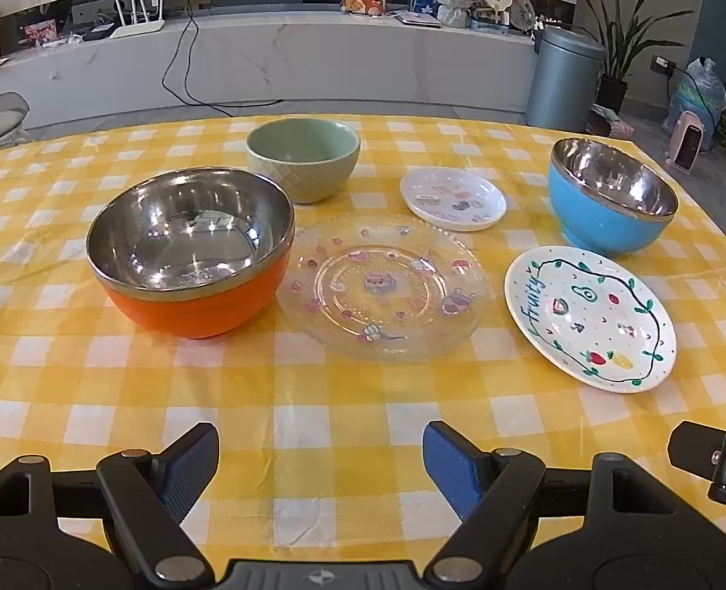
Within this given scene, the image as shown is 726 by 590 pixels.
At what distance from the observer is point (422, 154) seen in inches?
19.75

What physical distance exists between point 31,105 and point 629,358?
2.052 metres

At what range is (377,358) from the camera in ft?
0.946

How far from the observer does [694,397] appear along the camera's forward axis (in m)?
0.286

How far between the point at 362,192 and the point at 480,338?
19.0cm

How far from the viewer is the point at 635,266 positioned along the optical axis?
0.393 m

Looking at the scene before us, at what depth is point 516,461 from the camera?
0.097 meters

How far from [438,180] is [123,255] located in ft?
0.977

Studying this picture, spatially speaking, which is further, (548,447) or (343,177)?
(343,177)

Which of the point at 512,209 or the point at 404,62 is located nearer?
the point at 512,209

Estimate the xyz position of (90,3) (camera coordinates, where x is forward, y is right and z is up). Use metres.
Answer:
(1.423, -1.071, 1.224)

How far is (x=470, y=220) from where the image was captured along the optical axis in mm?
407

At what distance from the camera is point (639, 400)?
281 mm

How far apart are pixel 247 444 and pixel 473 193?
31.8cm

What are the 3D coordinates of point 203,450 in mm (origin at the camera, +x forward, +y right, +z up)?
(118, -43, -42)

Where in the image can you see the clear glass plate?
[384, 289]

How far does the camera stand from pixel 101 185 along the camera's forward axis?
1.392ft

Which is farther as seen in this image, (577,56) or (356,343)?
(577,56)
